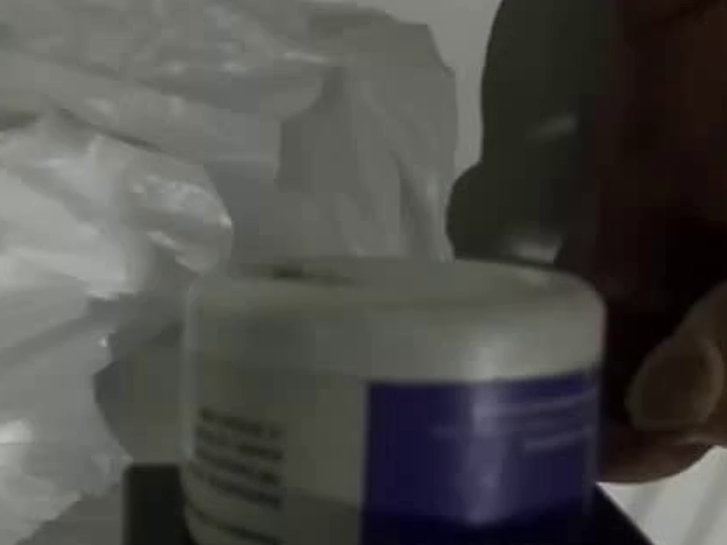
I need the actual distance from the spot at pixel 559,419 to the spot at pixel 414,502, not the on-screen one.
approximately 0.7 inches
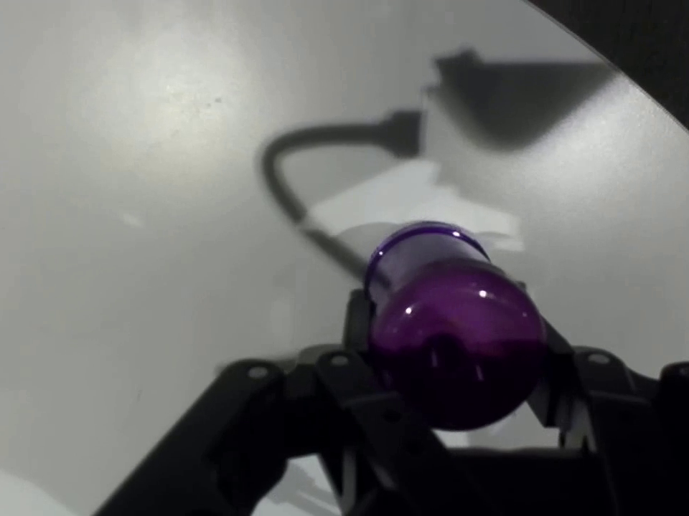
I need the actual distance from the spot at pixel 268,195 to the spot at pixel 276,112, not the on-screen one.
approximately 1.1 inches
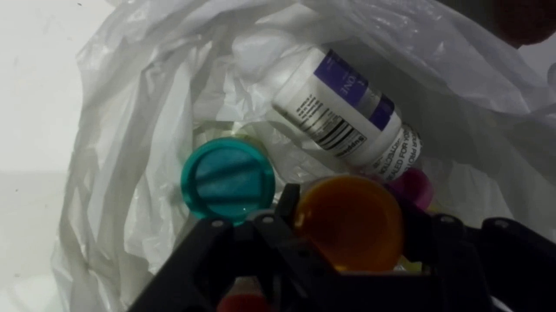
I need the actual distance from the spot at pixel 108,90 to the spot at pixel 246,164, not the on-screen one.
approximately 2.7 inches
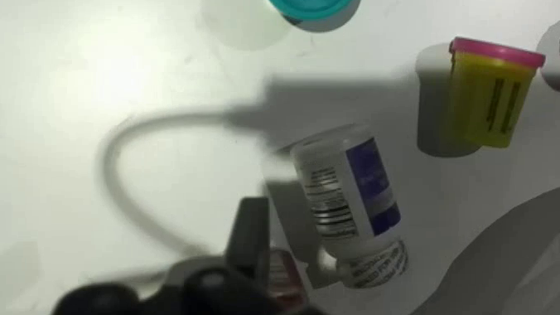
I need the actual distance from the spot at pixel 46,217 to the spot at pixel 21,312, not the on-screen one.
approximately 2.2 inches
